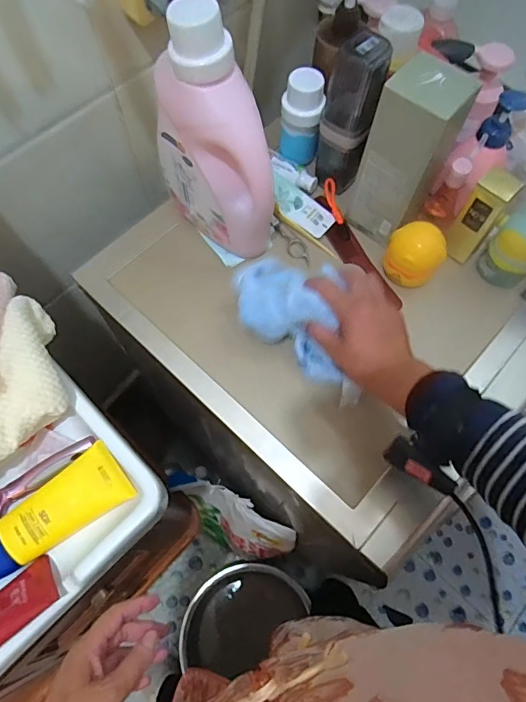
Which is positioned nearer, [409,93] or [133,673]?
[133,673]

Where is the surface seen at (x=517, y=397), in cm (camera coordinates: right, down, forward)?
(32.7, 5.9, 58.4)

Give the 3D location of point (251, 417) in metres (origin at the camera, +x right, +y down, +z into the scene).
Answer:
(-0.013, 0.077, 0.527)

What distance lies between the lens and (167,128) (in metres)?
0.490

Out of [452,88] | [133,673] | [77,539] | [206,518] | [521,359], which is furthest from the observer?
[206,518]

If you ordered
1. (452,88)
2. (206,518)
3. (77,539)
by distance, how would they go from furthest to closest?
(206,518)
(77,539)
(452,88)

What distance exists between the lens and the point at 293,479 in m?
0.505

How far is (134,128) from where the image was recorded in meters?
0.744

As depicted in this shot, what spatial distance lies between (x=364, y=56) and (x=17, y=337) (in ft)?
1.602

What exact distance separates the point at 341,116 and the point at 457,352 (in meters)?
0.365

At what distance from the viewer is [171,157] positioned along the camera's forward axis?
0.528 metres

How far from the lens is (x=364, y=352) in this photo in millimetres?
462

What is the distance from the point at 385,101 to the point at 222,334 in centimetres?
31.3

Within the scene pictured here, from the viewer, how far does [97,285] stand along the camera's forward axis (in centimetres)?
59.1

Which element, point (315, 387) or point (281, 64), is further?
point (281, 64)

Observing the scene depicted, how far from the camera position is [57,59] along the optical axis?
0.584m

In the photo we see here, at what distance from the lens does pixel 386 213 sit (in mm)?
588

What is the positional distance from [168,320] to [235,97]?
26.7 centimetres

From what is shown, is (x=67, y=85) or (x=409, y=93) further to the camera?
(x=67, y=85)

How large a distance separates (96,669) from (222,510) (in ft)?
2.155

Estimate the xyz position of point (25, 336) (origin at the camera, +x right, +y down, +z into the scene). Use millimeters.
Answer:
(-267, -17, 513)

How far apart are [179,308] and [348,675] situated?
0.451 metres

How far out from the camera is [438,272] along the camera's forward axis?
0.644 m
